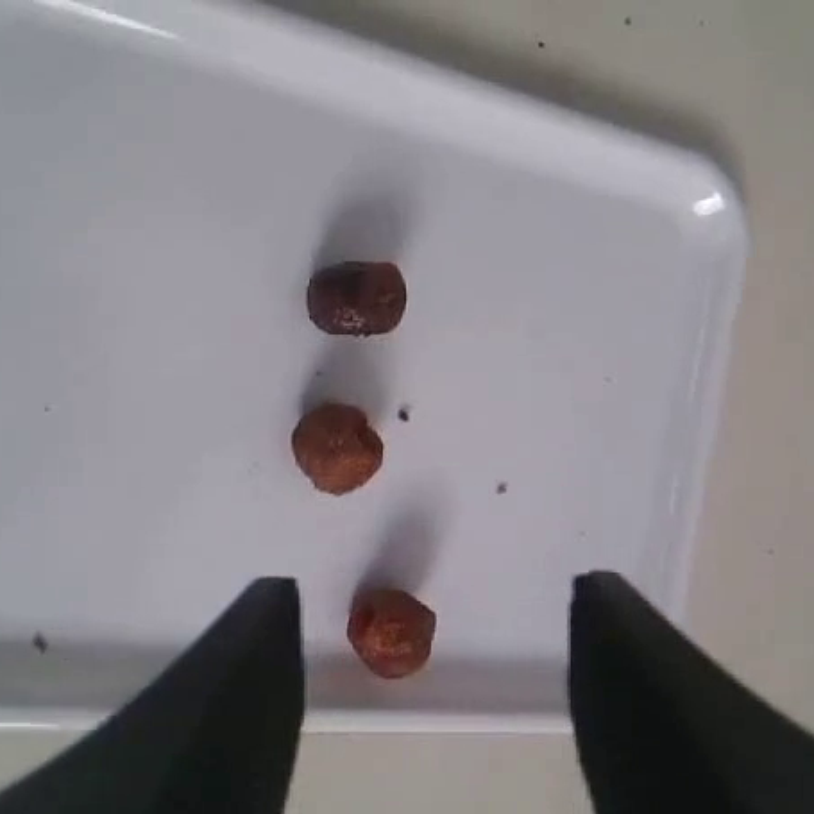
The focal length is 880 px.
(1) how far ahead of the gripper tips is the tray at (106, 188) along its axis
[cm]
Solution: 13.6 cm
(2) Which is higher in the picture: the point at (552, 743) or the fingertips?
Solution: The fingertips
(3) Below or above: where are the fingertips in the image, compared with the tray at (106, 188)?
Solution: Below
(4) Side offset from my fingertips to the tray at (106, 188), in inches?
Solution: Left 3.3 in
